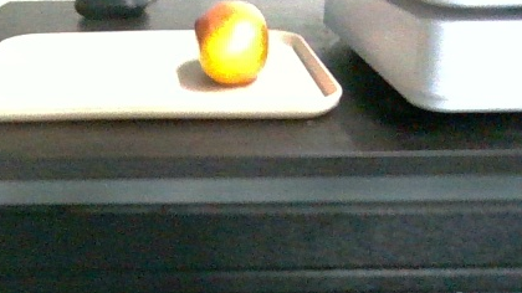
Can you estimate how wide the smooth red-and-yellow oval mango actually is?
Roughly 2.2 in.
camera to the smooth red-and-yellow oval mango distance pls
Roughly 15.3 in.
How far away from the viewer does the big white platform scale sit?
Roughly 11.5 in.
